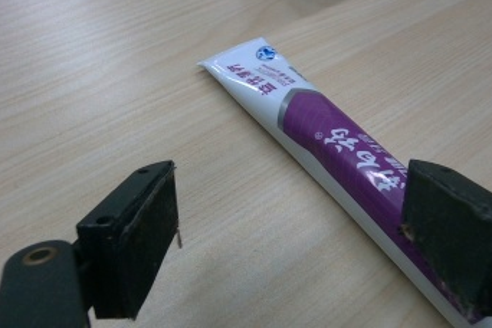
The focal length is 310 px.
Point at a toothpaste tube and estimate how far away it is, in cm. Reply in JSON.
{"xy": [354, 167], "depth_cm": 12.3}
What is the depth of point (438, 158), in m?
0.15
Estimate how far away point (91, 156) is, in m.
0.15
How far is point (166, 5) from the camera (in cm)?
22.9
